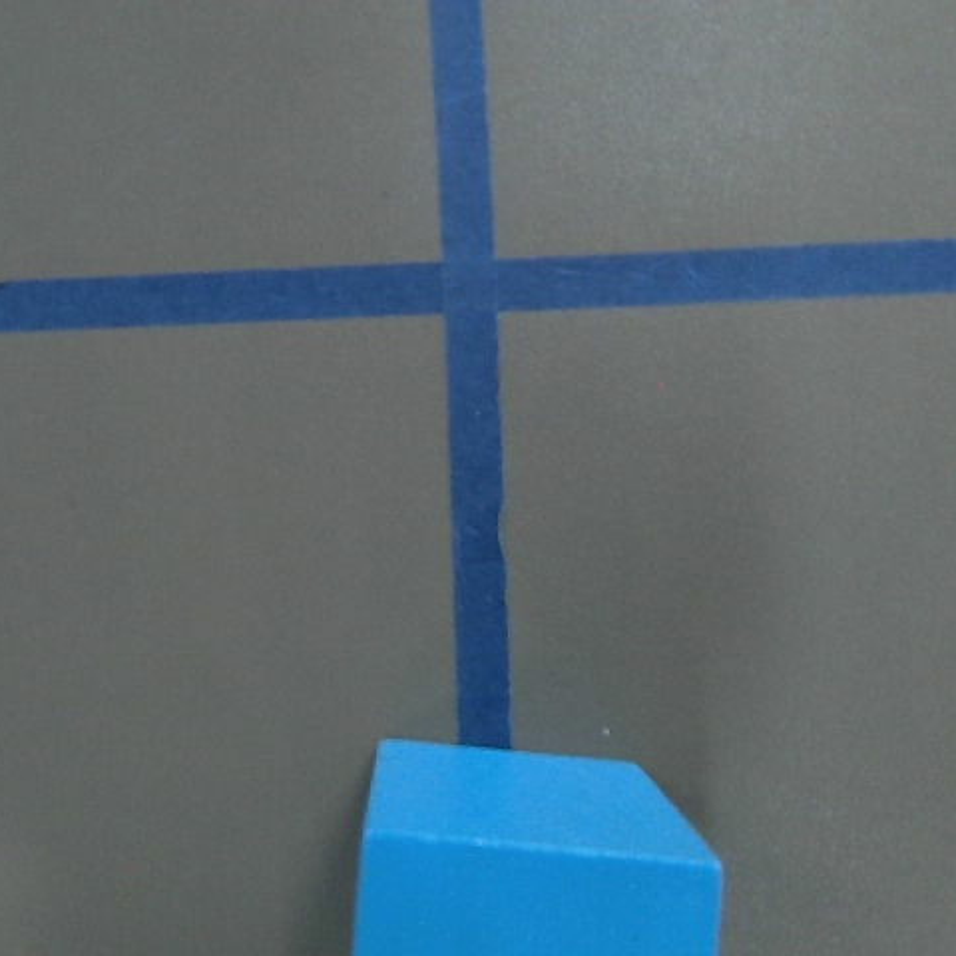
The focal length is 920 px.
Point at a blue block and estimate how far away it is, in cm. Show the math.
Position in the image: (496, 851)
Edge pixels: (363, 848), (710, 848)
Apparent span = 710 − 363 = 347 px
True span ≈ 4.7 cm
Distance from the camera = focal length × true span / apparent span = 920 × 4.7 / 347 = 12.5 cm
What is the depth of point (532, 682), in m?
0.171
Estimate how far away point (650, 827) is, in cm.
13.1
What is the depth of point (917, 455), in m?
0.168
